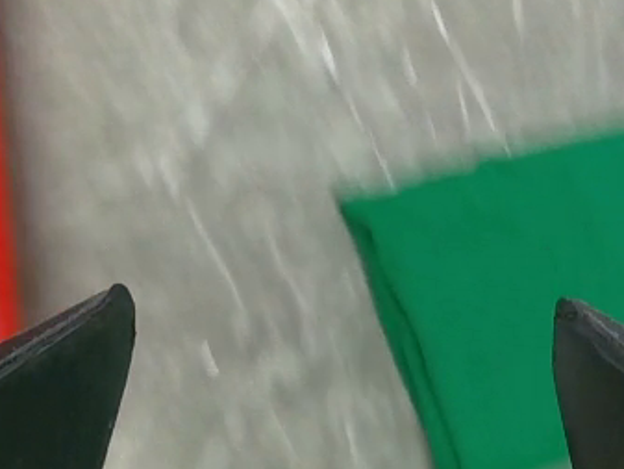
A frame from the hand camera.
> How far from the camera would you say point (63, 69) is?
46.8 cm, roughly.
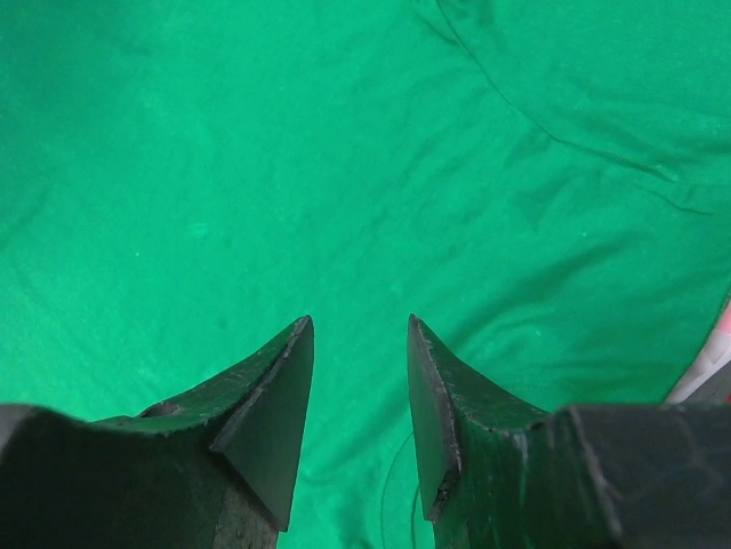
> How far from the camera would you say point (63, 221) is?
35.7 cm, roughly.
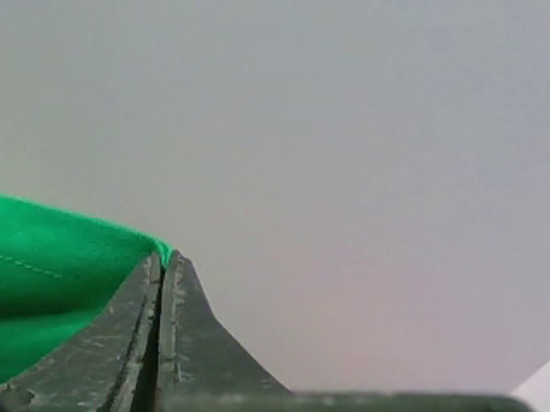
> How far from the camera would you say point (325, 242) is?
77.9 cm, roughly.
